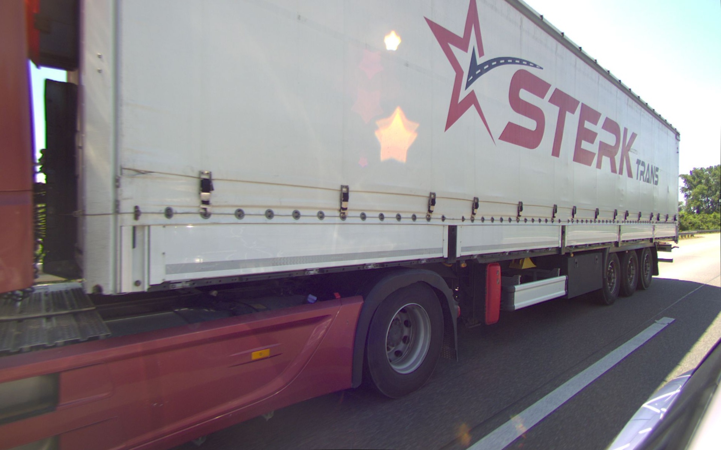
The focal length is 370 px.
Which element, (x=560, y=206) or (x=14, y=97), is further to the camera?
(x=560, y=206)

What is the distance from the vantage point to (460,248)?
140 inches

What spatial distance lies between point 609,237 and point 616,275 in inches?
39.4

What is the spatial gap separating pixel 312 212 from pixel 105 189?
47.4 inches

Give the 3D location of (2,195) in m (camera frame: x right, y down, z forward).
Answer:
(-1.47, -0.10, 1.55)

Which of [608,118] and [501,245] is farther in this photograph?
[608,118]

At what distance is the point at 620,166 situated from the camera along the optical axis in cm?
684

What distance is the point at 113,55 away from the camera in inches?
70.7

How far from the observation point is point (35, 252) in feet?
5.34

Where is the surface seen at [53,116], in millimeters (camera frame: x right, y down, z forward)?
(-1350, -449, 1668)

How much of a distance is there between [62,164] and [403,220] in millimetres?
2280

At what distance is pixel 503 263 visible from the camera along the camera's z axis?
5.36m

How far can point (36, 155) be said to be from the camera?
1.62 meters

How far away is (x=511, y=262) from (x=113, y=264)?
4.92m

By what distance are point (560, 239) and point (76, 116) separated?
543 cm

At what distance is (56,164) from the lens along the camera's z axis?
1668 millimetres

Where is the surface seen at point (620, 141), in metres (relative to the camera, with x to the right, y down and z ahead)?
(4.74, -1.36, 6.68)

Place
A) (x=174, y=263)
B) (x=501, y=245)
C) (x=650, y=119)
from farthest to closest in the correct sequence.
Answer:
(x=650, y=119)
(x=501, y=245)
(x=174, y=263)

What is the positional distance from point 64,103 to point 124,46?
0.39 meters

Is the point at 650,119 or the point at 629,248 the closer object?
the point at 629,248

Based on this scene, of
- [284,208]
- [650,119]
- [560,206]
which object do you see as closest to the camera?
[284,208]

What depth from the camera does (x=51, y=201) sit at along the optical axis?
171cm

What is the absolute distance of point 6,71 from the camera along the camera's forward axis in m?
1.55
